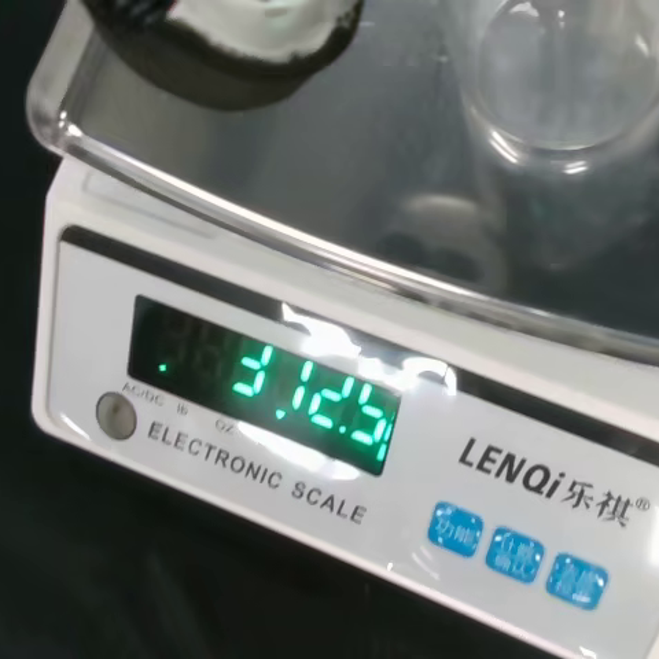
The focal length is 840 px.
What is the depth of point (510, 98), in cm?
19.1
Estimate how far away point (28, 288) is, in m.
0.28
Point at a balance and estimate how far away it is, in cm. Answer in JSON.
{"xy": [393, 342], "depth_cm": 20.3}
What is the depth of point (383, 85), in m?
0.20
